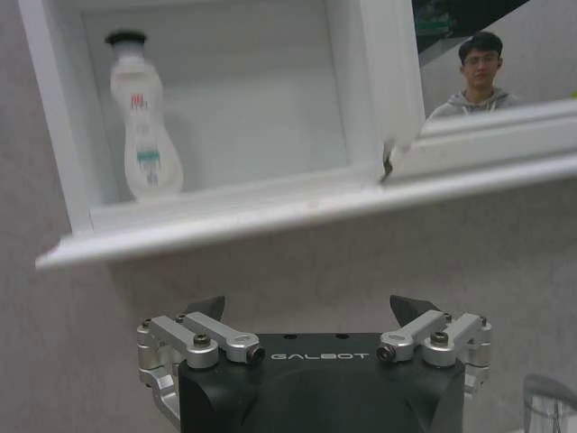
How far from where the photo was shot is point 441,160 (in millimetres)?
347

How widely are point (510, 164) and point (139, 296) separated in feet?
1.434

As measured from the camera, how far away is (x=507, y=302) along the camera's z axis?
506 millimetres

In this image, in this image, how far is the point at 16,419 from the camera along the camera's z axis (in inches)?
16.48

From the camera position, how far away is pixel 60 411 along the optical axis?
42.6 cm

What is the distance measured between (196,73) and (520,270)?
0.513m

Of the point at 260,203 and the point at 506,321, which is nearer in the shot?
the point at 260,203

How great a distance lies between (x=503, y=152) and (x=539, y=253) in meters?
0.239

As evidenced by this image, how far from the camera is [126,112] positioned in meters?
0.338

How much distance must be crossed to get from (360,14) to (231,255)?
0.958 ft

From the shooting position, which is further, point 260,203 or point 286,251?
point 286,251

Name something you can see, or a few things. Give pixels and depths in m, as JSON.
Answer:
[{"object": "white bottle", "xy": [142, 118], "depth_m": 0.339}]

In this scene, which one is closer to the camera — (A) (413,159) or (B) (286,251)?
(A) (413,159)

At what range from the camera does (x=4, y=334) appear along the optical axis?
40.8cm

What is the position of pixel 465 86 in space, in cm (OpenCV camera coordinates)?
(20.9, -16.1, 41.7)

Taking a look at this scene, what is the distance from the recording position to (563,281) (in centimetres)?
51.9

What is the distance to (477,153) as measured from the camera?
35.3cm

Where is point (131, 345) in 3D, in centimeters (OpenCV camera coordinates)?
(-19.2, 15.1, 42.7)
